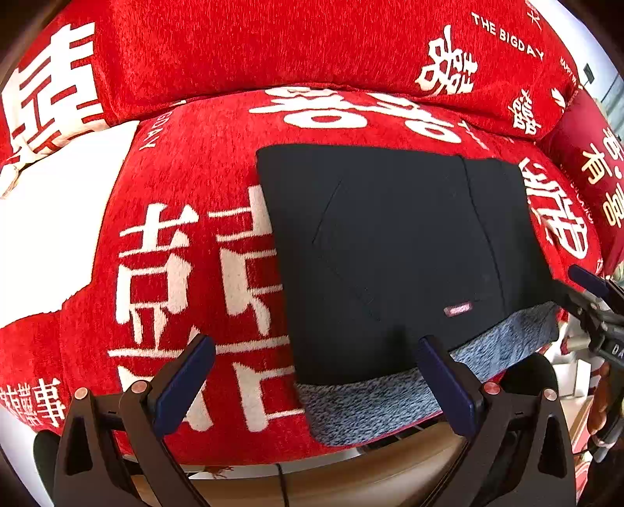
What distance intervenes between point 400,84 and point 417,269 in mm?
446

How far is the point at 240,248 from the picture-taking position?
18.6cm

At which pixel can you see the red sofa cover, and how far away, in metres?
(187,195), 0.205 metres

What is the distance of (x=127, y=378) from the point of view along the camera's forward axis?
13.7cm

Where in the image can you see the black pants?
(394,250)

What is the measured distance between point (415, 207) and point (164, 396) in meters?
0.173

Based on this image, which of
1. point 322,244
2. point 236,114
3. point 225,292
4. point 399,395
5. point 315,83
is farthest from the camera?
point 315,83

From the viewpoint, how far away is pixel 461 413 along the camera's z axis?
60mm

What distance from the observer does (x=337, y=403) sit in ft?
0.355

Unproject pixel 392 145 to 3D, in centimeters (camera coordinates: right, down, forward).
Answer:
(10.5, -15.9, 27.9)

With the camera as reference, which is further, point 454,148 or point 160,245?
point 454,148

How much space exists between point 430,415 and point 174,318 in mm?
188

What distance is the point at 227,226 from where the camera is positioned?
0.633 feet

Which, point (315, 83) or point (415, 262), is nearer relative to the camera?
point (415, 262)

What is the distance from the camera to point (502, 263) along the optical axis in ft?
0.481

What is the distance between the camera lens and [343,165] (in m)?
0.161

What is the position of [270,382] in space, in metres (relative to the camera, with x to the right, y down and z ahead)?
(-0.031, 0.084, 0.157)

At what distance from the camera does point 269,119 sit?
0.283m

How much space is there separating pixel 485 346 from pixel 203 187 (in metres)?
0.272
